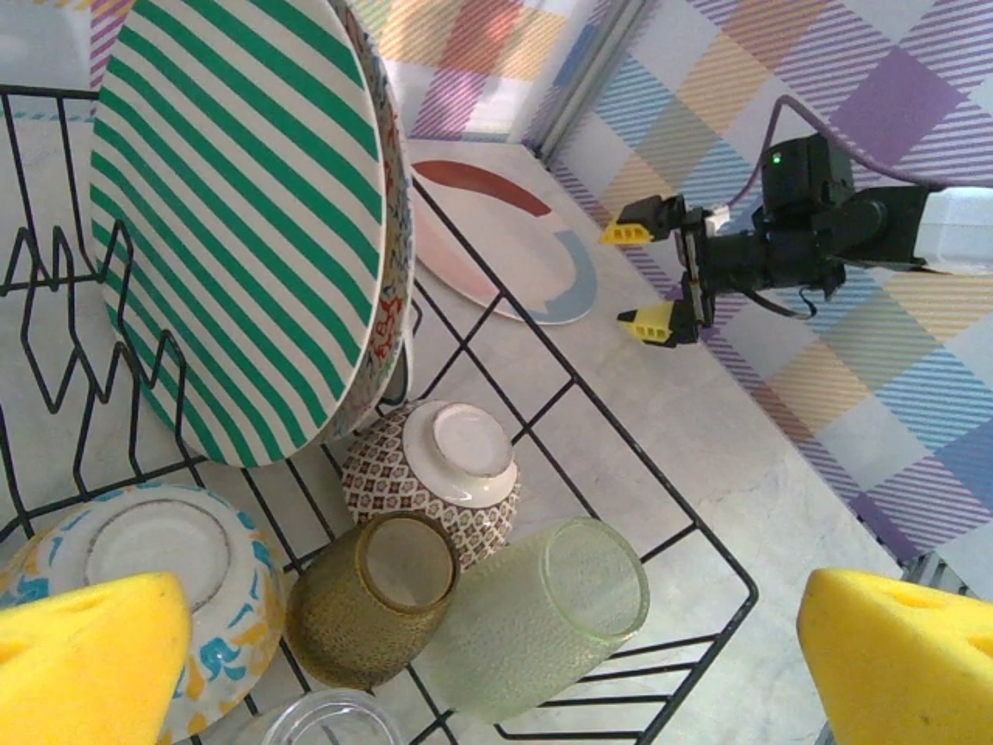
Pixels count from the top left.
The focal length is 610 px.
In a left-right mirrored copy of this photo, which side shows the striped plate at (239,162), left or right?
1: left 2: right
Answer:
2
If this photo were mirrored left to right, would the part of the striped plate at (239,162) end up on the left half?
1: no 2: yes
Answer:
1
